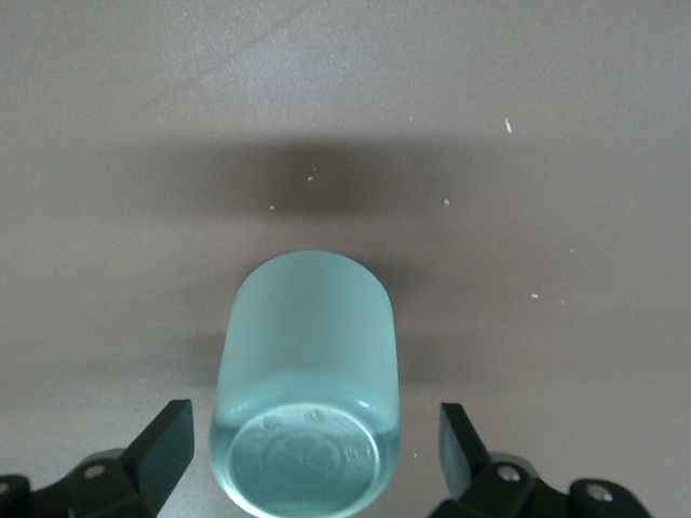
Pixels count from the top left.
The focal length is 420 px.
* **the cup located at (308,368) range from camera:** 11.7cm
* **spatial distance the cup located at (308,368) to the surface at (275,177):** 8.6cm
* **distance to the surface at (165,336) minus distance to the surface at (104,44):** 4.1cm
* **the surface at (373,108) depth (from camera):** 16.3cm
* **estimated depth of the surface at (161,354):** 19.6cm
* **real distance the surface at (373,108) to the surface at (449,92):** 3.1cm
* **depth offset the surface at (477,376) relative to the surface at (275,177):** 3.8cm
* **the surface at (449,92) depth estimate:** 16.2cm
